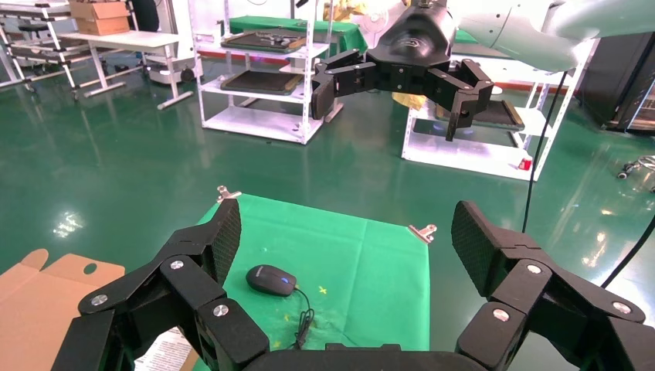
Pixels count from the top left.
[request] What is the maximum extent of the mouse at (269, 280)?
[reply] 99mm
[request] Range to the mouse at (269, 280)?
[reply] 679mm
[request] How wide is the mouse at (269, 280) from the gripper's point of view?
[reply] 53mm
